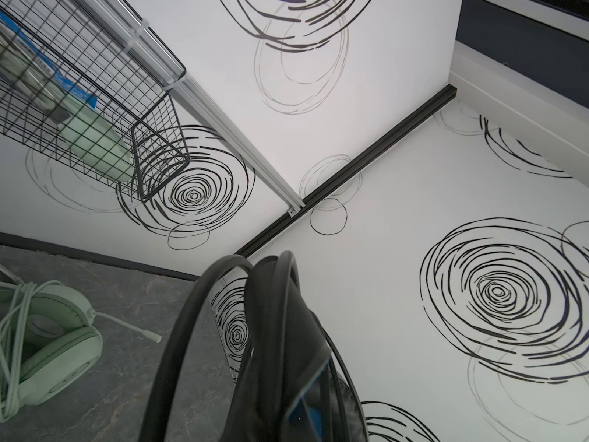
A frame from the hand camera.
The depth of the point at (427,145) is 74.8 centimetres.
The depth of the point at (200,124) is 47.1 centimetres.
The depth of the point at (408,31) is 54.6 centimetres.
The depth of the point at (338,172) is 80.2 centimetres.
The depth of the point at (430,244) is 66.6 centimetres.
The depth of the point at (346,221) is 76.8 centimetres.
